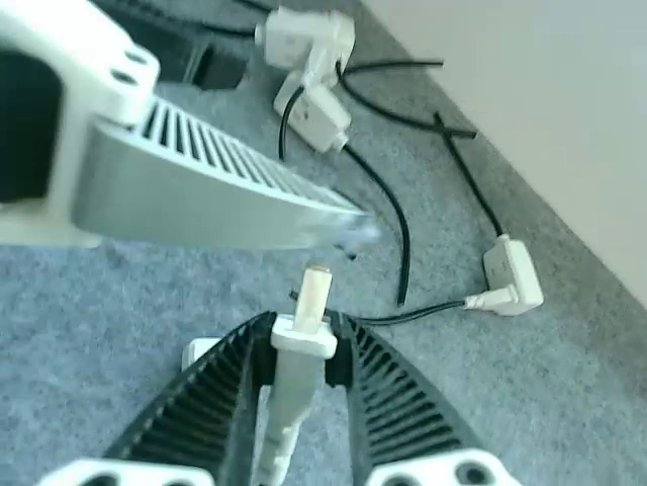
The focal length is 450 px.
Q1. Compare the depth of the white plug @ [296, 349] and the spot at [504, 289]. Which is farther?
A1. the spot at [504, 289]

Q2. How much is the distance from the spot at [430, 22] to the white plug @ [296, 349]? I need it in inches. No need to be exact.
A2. ~15 in

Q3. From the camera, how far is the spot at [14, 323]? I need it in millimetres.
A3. ~188 mm

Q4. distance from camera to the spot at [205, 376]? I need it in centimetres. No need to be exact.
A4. ~10 cm

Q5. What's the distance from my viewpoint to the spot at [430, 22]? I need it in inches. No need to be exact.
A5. ~16 in

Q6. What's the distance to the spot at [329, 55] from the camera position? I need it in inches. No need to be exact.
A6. ~12 in

